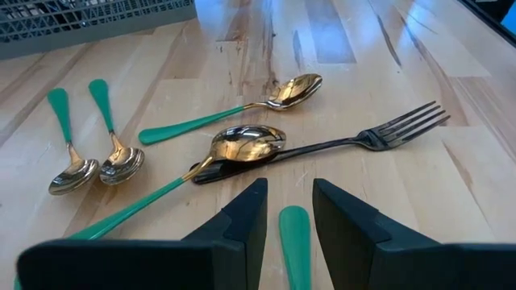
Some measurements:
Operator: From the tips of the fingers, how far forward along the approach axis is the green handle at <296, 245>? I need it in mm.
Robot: 34 millimetres
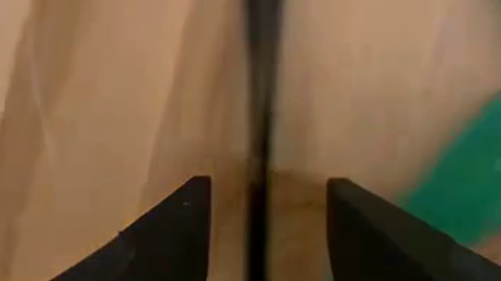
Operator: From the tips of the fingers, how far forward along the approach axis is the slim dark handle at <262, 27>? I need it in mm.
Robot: 16 millimetres
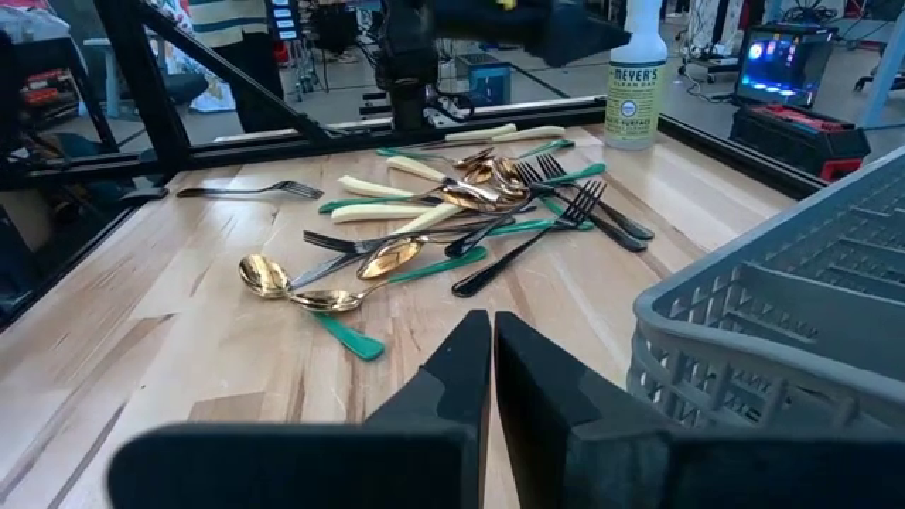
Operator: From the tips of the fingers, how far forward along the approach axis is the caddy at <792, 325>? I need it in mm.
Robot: 38 millimetres
